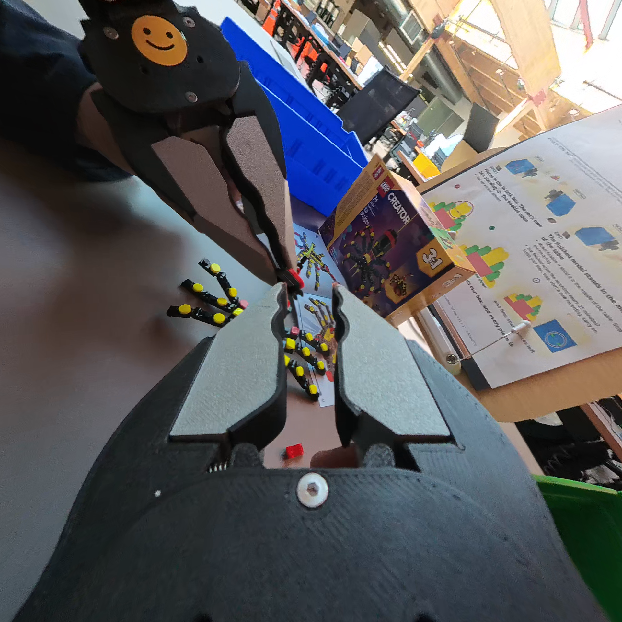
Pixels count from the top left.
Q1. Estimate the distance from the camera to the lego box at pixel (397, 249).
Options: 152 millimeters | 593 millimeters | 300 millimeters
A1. 300 millimeters

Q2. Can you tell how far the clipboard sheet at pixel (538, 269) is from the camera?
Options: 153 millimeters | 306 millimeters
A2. 306 millimeters

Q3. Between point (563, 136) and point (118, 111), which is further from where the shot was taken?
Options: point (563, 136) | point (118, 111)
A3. point (563, 136)

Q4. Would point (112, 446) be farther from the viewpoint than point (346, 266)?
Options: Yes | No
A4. No

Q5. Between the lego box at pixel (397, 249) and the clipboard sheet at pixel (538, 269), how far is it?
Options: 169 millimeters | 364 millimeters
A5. 169 millimeters

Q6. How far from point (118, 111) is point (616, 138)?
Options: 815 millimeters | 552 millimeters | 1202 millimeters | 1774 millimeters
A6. 552 millimeters

